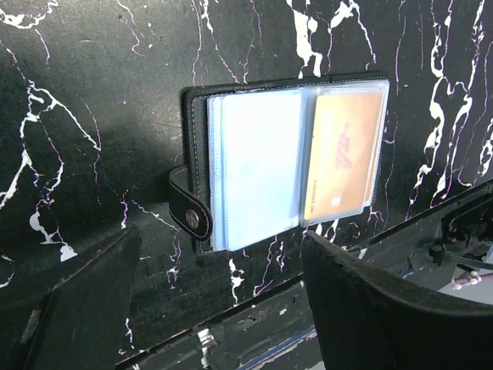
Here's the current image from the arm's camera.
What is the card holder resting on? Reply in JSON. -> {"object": "card holder", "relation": "on", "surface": "black marble-patterned surface"}
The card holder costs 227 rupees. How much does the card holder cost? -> The card holder costs 227 rupees.
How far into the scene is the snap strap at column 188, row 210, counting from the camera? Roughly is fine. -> 6 in
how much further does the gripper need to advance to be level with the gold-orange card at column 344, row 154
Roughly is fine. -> 3 in
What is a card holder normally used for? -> It is used to store and carry cards.
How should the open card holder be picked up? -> Grip the cover's edges gently
